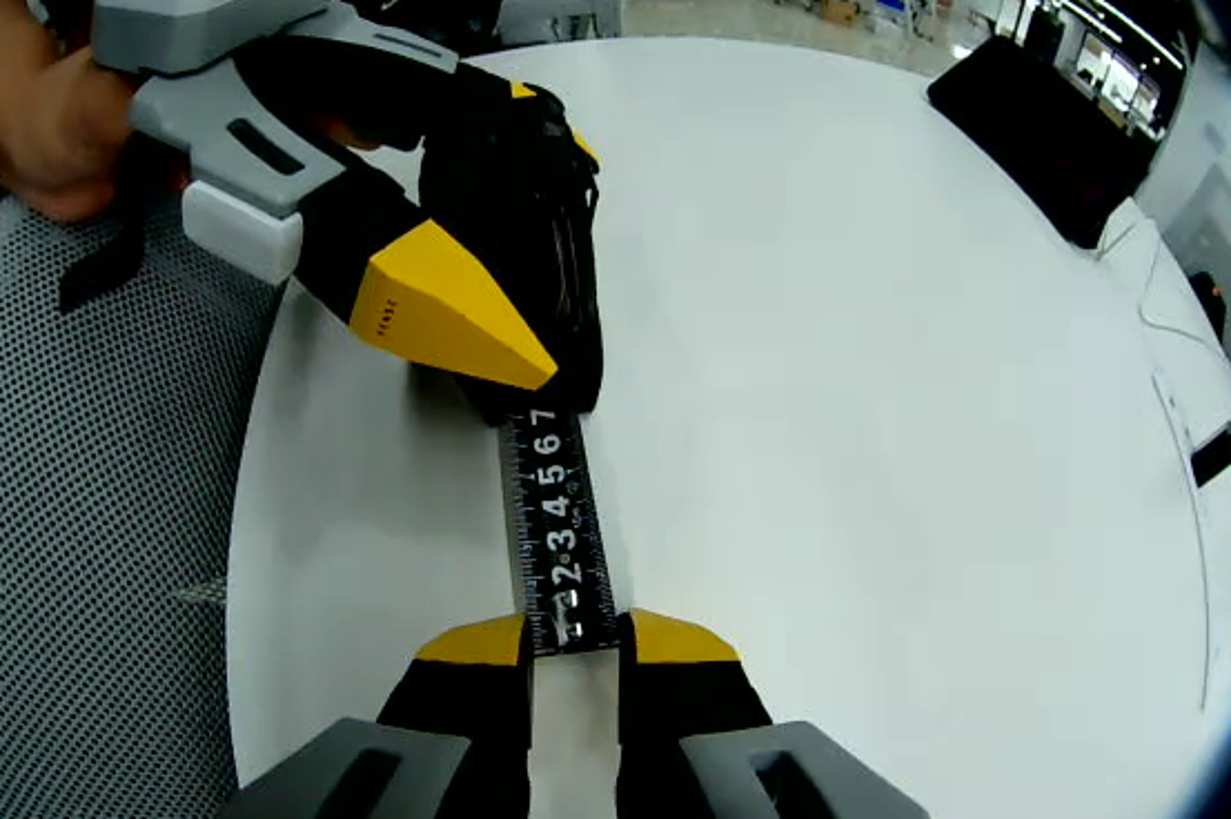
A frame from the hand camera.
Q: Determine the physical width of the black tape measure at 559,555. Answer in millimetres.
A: 23 millimetres or so.
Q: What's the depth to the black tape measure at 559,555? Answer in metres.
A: I'd say 0.114 metres.
